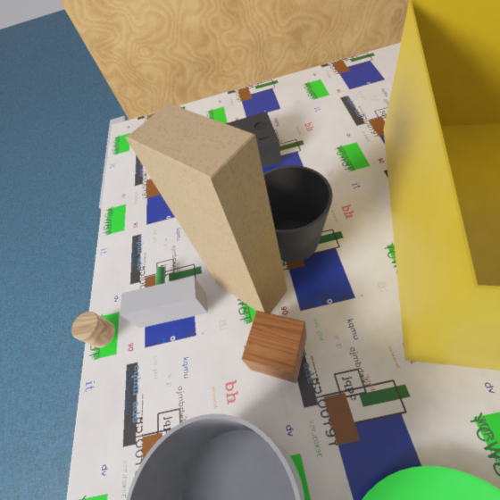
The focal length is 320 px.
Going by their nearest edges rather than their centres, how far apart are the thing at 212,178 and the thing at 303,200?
About 14 millimeters.
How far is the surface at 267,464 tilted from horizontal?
About 0°.
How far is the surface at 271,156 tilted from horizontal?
About 90°.
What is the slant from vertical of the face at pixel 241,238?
About 0°.
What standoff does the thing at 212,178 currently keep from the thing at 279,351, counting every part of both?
About 9 millimeters.
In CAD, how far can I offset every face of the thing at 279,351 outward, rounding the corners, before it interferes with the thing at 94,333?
About 156 millimeters.
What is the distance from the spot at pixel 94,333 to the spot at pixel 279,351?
About 189 millimeters.
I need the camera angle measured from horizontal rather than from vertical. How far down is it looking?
About 56°.
